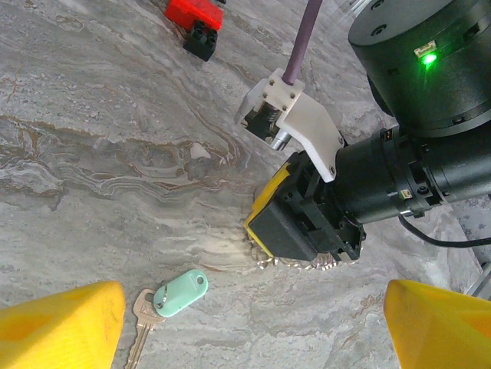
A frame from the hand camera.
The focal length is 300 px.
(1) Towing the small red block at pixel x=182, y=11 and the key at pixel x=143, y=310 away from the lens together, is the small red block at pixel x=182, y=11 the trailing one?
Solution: No
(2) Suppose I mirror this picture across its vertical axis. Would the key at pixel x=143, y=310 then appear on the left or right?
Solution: Right
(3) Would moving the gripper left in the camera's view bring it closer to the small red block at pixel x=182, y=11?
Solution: Yes
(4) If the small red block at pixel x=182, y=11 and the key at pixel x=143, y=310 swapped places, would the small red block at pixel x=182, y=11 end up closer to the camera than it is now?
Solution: Yes
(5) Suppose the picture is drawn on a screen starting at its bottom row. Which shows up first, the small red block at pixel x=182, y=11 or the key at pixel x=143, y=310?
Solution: The key
